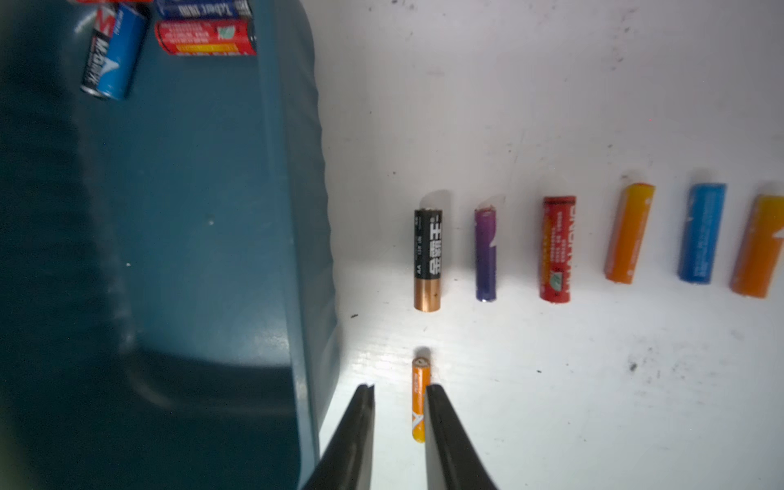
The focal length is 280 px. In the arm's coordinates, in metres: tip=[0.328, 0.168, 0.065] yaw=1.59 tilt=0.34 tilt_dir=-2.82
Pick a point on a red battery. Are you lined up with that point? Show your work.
Red battery: pixel (559, 206)
Spot straight below the gripper: (404, 327)
Error right in the image: about 0.069 m
Error up in the image: about 0.063 m
Image right, in the arm's axes = (cos(yaw), sin(yaw)) = (cos(1.59), sin(1.59)) = (-0.019, 1.000)
Image up, in the arm's axes = (-sin(yaw), cos(yaw)) = (-1.000, -0.019)
Move = error right * image right + error up * image up = 0.069 * (-0.019, 1.000) + 0.063 * (-1.000, -0.019) = (-0.064, 0.068) m
Goal = tip + move = (0.328, 0.168) + (-0.064, 0.068) = (0.264, 0.236) m
Distance to move = sqrt((-0.064)^2 + 0.068^2) = 0.093 m
Lined up (within 0.02 m)? 0.093 >= 0.02, so no
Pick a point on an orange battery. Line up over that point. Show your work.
Orange battery: pixel (635, 203)
Spot straight below the gripper: (404, 327)
Error right in the image: about 0.102 m
Error up in the image: about 0.064 m
Image right, in the arm's axes = (cos(yaw), sin(yaw)) = (cos(1.59), sin(1.59)) = (-0.019, 1.000)
Image up, in the arm's axes = (-sin(yaw), cos(yaw)) = (-1.000, -0.019)
Move = error right * image right + error up * image up = 0.102 * (-0.019, 1.000) + 0.064 * (-1.000, -0.019) = (-0.066, 0.101) m
Goal = tip + move = (0.328, 0.168) + (-0.066, 0.101) = (0.262, 0.269) m
Distance to move = sqrt((-0.066)^2 + 0.101^2) = 0.121 m
Lined up to begin with (within 0.02 m)? 0.121 >= 0.02, so no
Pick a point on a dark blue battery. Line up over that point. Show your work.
Dark blue battery: pixel (706, 196)
Spot straight below the gripper: (404, 327)
Error right in the image: about 0.131 m
Error up in the image: about 0.067 m
Image right, in the arm's axes = (cos(yaw), sin(yaw)) = (cos(1.59), sin(1.59)) = (-0.019, 1.000)
Image up, in the arm's axes = (-sin(yaw), cos(yaw)) = (-1.000, -0.019)
Move = error right * image right + error up * image up = 0.131 * (-0.019, 1.000) + 0.067 * (-1.000, -0.019) = (-0.069, 0.130) m
Goal = tip + move = (0.328, 0.168) + (-0.069, 0.130) = (0.259, 0.298) m
Distance to move = sqrt((-0.069)^2 + 0.130^2) = 0.147 m
Lined up to begin with (within 0.02 m)? 0.147 >= 0.02, so no
